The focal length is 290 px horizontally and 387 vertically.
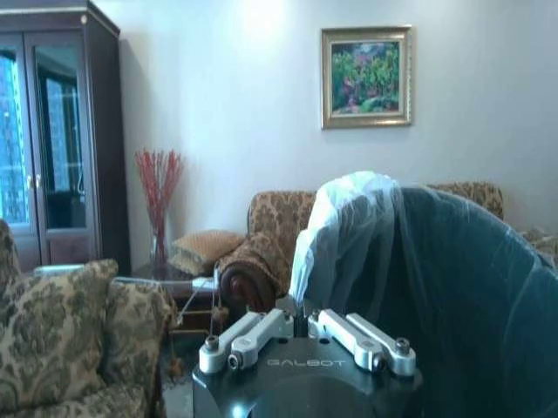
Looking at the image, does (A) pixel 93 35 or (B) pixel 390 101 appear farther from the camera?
(B) pixel 390 101

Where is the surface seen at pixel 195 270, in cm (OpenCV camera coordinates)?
(-63.8, 33.4, 208.2)

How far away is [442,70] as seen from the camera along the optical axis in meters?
2.600

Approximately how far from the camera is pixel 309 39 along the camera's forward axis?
2585 millimetres

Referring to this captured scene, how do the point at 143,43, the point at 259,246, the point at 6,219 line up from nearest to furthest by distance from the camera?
the point at 259,246 < the point at 6,219 < the point at 143,43

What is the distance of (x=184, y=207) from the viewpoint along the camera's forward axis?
2.645 meters

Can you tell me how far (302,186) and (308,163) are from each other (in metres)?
0.174

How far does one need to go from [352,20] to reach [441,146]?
1.202 meters

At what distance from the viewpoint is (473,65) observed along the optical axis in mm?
2594

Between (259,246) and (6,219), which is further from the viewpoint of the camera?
(6,219)

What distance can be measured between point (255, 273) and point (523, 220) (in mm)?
2583

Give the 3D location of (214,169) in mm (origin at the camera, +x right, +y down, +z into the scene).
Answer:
(-627, -285, 2636)

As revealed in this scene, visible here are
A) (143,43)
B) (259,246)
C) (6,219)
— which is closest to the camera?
(259,246)

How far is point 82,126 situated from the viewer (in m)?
2.200

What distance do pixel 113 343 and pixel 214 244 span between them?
1.059 metres

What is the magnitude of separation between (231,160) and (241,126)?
0.252 m

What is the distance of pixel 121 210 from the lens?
2533 millimetres

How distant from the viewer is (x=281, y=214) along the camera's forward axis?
2.327 meters

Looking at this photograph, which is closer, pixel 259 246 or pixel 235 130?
pixel 259 246

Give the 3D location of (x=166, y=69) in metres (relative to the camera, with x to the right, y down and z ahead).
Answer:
(-1.068, -0.980, 2.613)

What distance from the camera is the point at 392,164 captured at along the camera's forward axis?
2.636m

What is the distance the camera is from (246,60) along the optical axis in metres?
2.604

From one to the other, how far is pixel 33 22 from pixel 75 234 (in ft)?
4.055
